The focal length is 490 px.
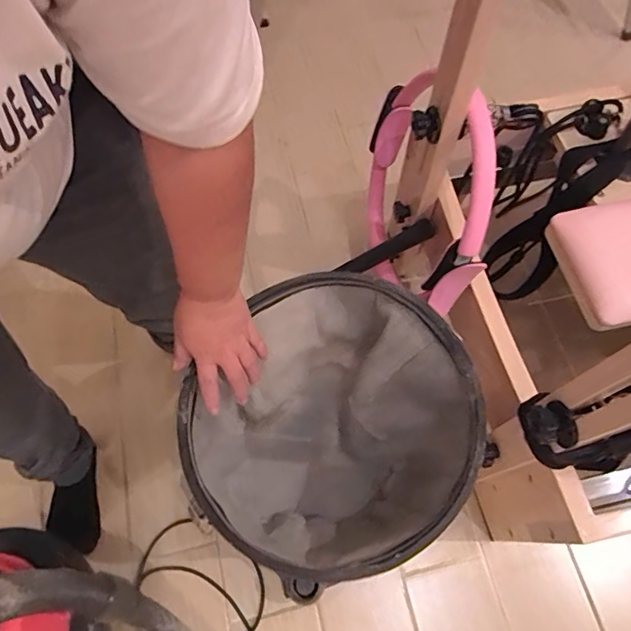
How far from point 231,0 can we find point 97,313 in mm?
908

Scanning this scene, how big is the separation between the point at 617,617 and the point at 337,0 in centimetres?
171.7

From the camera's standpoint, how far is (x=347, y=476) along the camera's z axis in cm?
71.7

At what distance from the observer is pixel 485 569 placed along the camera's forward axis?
2.826 ft

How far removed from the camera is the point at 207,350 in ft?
1.648

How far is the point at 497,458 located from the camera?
679 mm

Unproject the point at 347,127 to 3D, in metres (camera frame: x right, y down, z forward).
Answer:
(0.083, -0.483, 1.262)

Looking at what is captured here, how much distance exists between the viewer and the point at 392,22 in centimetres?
155.0

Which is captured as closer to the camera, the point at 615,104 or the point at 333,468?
the point at 333,468

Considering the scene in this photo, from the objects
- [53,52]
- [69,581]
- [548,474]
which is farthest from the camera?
[548,474]

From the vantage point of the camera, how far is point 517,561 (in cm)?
86.6

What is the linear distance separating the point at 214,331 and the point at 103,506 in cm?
58.5

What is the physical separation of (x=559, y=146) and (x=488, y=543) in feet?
2.279

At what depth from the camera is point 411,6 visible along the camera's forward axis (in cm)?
159.5

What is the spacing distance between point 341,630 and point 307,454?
340mm

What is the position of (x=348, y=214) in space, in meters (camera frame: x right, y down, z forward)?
(0.078, -0.240, 1.164)

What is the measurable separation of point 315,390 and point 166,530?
394 mm

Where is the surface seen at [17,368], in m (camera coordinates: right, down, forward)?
(-0.369, 0.065, 0.608)

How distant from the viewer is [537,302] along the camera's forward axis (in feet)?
3.402

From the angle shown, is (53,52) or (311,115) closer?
(53,52)

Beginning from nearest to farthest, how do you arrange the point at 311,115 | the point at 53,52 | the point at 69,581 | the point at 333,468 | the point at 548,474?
the point at 53,52
the point at 69,581
the point at 548,474
the point at 333,468
the point at 311,115

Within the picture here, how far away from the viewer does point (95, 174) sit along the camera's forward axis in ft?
1.685
